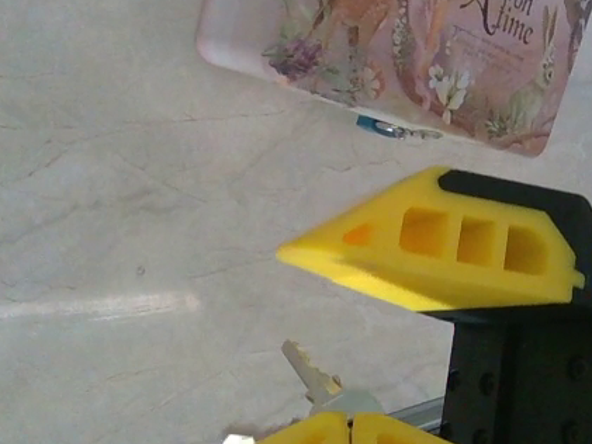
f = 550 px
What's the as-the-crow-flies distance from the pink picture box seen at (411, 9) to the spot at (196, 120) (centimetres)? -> Around 13.4 cm, point to point.
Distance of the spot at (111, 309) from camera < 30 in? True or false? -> True.
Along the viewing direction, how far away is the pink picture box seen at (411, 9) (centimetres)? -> I'd say 27.8 cm.
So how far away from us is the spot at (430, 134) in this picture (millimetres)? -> About 327 mm.
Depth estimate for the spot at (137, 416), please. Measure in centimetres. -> Its depth is about 36.6 cm.
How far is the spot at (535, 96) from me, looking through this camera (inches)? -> That's 14.3 in.
